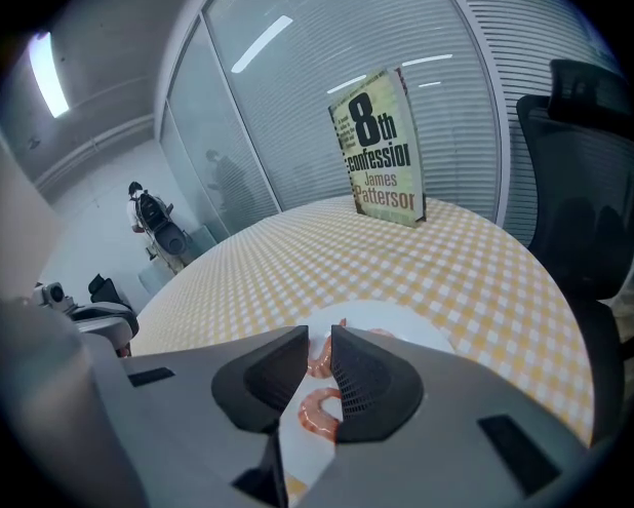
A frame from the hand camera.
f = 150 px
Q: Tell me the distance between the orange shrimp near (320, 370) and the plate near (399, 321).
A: Around 0.08 metres
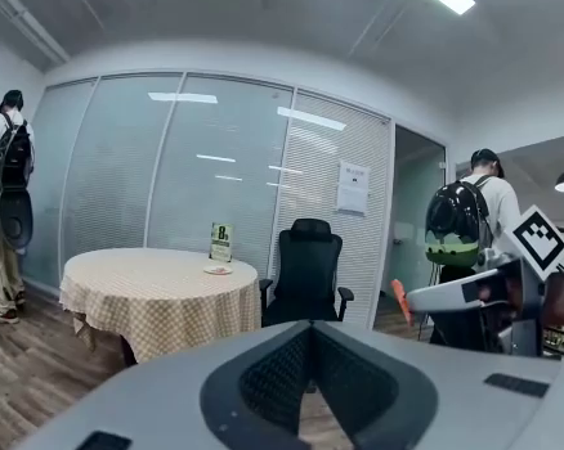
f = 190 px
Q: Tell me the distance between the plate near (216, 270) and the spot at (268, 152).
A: Around 1.14 metres
